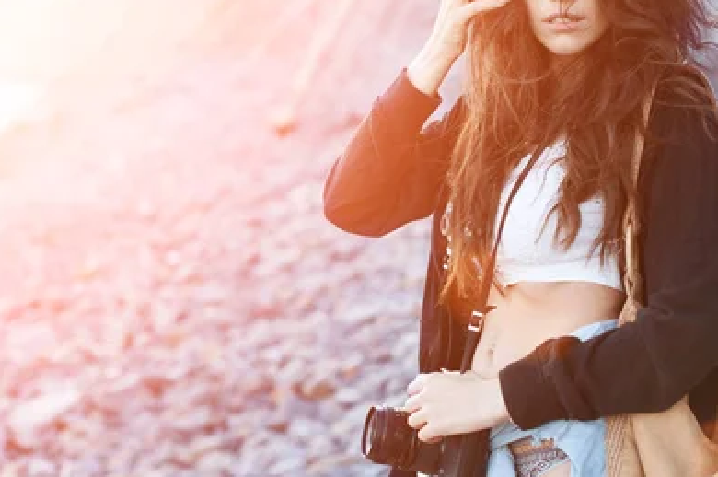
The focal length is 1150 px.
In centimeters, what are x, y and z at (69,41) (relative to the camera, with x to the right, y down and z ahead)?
(-539, -366, 2123)

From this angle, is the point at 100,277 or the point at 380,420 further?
the point at 100,277

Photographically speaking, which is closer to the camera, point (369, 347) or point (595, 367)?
point (595, 367)

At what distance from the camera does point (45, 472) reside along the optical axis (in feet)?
21.5

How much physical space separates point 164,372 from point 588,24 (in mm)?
5758

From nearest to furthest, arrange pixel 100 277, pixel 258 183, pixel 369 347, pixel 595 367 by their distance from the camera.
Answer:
pixel 595 367 → pixel 369 347 → pixel 100 277 → pixel 258 183

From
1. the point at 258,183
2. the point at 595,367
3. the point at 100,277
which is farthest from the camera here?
the point at 258,183

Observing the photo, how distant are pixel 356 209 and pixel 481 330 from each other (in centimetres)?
46

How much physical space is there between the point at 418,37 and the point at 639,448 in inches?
432

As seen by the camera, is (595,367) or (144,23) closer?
(595,367)

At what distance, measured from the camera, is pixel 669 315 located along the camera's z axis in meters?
2.23

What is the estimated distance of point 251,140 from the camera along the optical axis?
1329 cm

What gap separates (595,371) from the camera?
89.7 inches

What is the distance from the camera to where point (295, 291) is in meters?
9.27

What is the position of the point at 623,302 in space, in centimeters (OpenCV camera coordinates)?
(58, 14, 251)

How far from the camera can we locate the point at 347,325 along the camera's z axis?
852 cm

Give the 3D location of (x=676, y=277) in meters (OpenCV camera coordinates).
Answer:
(0.62, 0.08, 2.25)

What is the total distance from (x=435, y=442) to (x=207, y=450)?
4.23 metres

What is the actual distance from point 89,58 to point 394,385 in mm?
13828

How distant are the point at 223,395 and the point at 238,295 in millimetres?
1923

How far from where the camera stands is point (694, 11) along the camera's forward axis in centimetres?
258

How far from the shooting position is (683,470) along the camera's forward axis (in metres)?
2.29

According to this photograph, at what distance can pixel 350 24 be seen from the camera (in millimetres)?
13606
